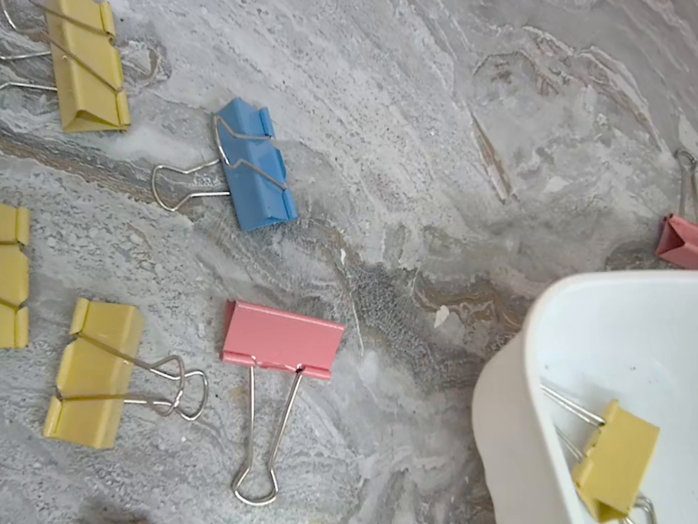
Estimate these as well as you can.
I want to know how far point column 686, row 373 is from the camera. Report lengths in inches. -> 11.3 in.
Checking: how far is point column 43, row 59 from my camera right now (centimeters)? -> 22.5 cm.
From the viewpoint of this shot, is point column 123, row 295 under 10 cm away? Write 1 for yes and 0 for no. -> 0
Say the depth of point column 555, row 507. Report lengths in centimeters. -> 19.2 cm.
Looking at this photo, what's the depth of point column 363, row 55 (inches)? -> 11.6 in.
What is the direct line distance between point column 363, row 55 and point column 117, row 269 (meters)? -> 0.161 m.
